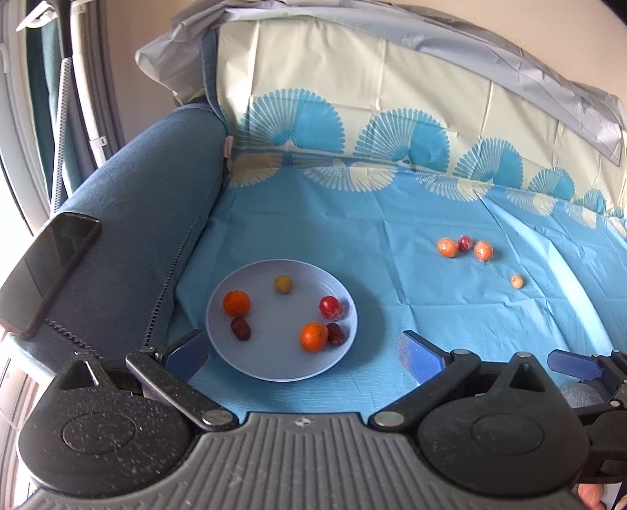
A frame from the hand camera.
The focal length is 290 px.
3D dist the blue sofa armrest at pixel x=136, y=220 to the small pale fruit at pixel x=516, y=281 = 640 millimeters
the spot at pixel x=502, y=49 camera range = 500 millimeters
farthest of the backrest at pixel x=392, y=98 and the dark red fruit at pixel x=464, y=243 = the backrest
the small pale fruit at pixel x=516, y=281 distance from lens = 451 millimeters
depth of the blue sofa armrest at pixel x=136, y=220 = 327 millimeters
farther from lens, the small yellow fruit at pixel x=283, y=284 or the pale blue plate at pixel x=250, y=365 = the small yellow fruit
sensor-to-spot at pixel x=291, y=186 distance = 649 millimeters
